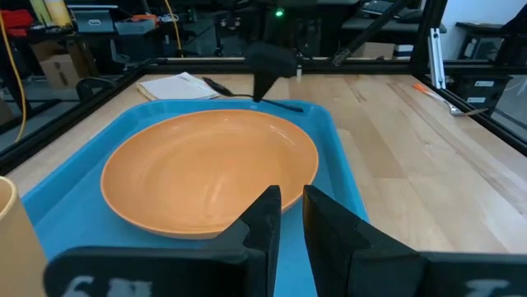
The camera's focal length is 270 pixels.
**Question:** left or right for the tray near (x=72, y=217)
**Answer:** It's left for the tray near (x=72, y=217).

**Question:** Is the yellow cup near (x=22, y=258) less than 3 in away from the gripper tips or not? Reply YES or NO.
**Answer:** NO

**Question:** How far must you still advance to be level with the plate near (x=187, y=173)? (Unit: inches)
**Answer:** 8.6 in ahead.

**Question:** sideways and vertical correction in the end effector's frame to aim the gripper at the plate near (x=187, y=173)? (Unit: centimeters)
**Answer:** You'd move 11.3 cm left and 9.0 cm down.

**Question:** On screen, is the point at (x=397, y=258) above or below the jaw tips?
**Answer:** The point at (x=397, y=258) appears below the jaw tips in the 2D image.

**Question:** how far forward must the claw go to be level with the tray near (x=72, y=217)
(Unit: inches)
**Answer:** About 5.8 in along the axis.

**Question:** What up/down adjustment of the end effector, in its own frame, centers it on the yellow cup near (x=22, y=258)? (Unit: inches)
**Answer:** The gripper should go 2.3 in down.

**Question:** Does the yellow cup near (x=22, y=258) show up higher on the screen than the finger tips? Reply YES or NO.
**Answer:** NO.

